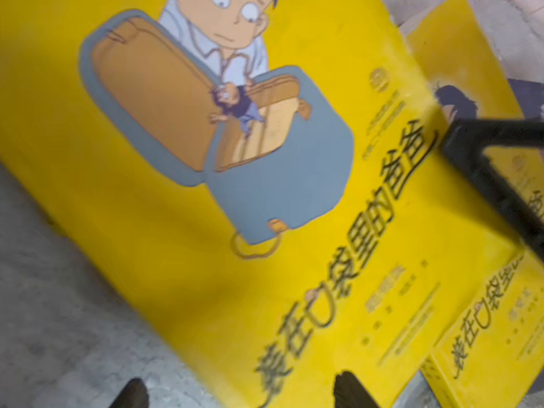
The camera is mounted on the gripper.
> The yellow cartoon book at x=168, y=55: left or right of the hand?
left
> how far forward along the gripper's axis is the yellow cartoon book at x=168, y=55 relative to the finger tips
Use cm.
5.6
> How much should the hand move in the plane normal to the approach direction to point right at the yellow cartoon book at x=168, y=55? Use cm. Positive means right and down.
[-2.3, -7.4]
